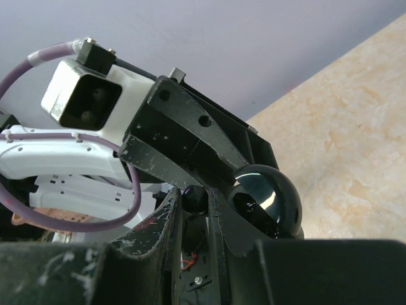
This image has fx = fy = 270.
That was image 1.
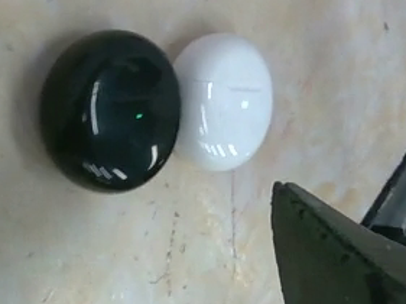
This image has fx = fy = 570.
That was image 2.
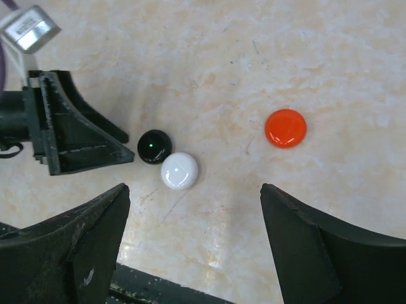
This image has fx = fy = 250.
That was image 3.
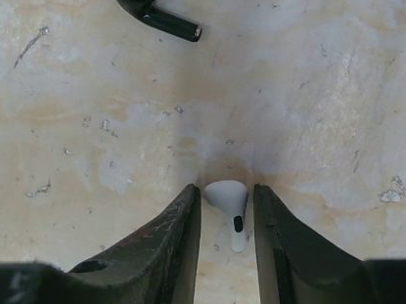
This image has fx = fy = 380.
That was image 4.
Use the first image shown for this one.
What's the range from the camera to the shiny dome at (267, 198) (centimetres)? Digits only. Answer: 12.9
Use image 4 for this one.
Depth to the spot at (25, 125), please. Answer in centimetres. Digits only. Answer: 14.9
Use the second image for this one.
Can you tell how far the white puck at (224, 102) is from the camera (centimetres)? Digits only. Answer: 19.4
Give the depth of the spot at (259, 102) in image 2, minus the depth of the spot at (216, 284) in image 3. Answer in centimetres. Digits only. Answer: -8.9
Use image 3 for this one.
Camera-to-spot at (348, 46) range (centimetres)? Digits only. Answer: 31.4
